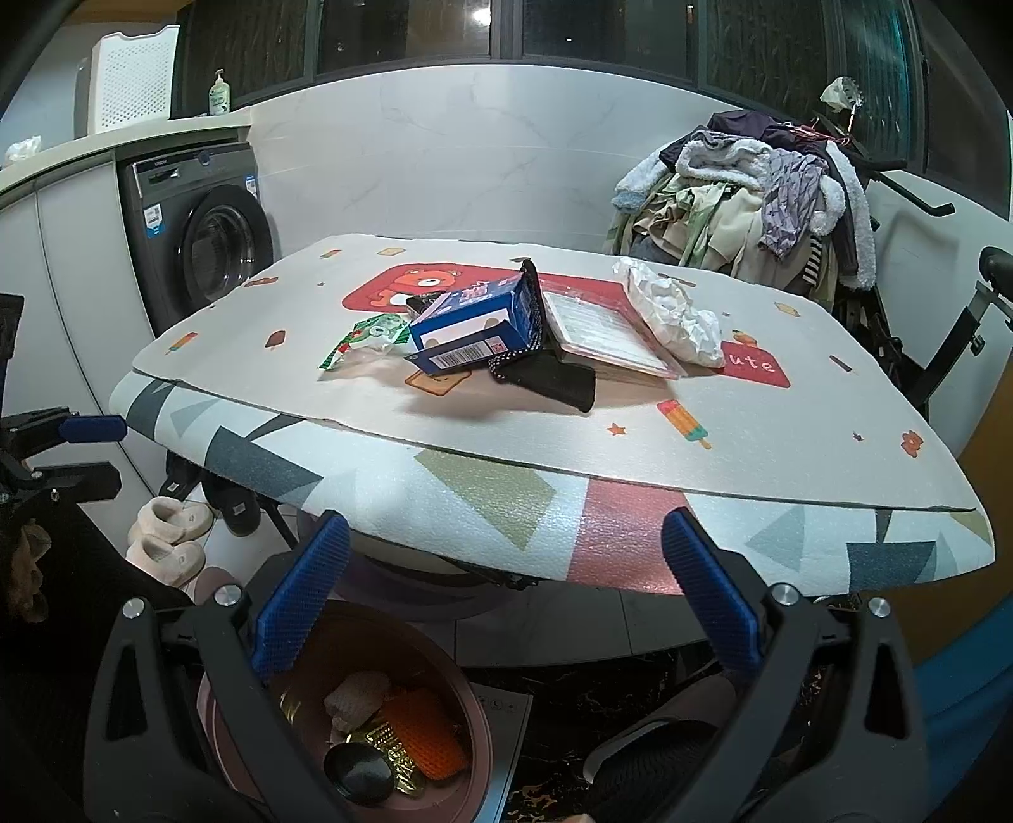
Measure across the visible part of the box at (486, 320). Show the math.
Real size ≈ 8.7 cm
Endpoints: (414, 342), (533, 306)
Apparent size = √((533 − 414)² + (342 − 306)²) = 124 px
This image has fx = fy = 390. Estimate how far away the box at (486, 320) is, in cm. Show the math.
Distance = focal length × real size ÷ apparent size = 390 × 8.7 ÷ 124 = 27.4 cm
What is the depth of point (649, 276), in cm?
34.4
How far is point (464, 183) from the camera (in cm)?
112.6
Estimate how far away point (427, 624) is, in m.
0.591
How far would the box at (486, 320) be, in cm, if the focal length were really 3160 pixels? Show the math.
Distance = focal length × real size ÷ apparent size = 3160 × 8.7 ÷ 124 = 221.7 cm
